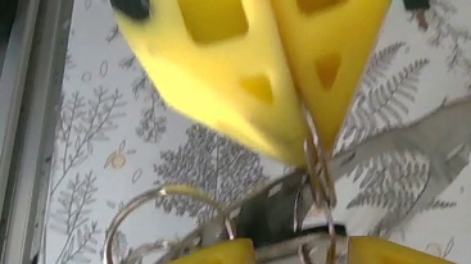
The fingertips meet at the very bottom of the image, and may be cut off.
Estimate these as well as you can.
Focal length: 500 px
1. What's the camera's distance to the silvery key at x=321, y=181?
A: 37 mm B: 58 mm C: 91 mm
C
2. How far do you have to raise or lower the gripper, in its own frame, to point straight at the silvery key at x=321, y=181 in mm?
15 mm up
3. Which way is the silvery key at x=321, y=181 from the fingertips, left or right, and how far in mm?
3 mm to the right
